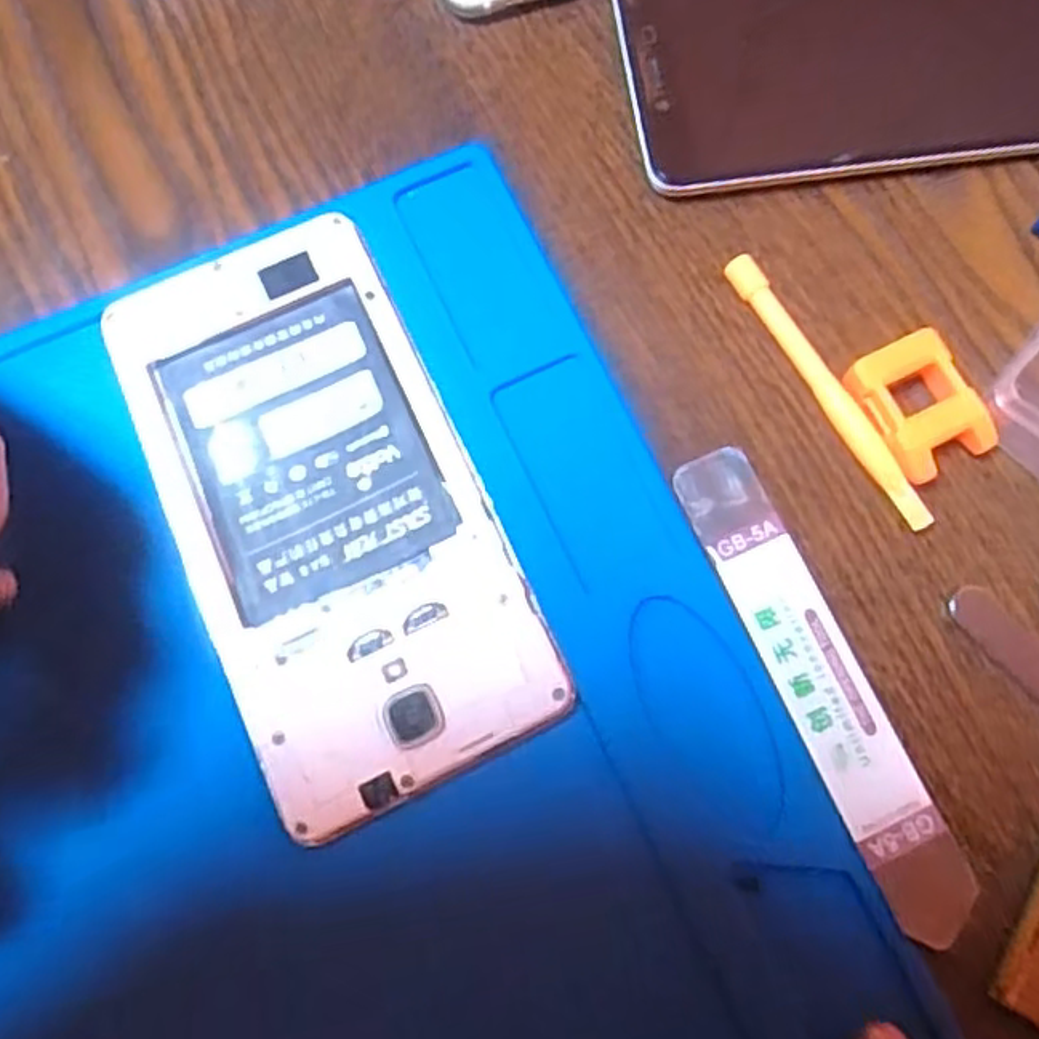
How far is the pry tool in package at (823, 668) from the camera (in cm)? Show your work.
Opposite edges: (698, 459), (957, 940)
Actual size parallel to the image plane ≈ 12.9 cm
Apparent size = sqrt((957 - 698)^2 + (940 - 459)^2) = 546 px
Focal length ≈ 960 px
Distance = focal length * actual size / apparent size = 960 * 12.9 / 546 = 22.7 cm
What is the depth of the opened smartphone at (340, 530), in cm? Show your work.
Opposite edges: (202, 263), (437, 785)
Actual size parallel to the image plane ≈ 14.0 cm
Apparent size = sqrt((437 - 202)^2 + (785 - 263)^2) = 572 px
Distance = focal length * actual size / apparent size = 960 * 14.0 / 572 = 23.5 cm
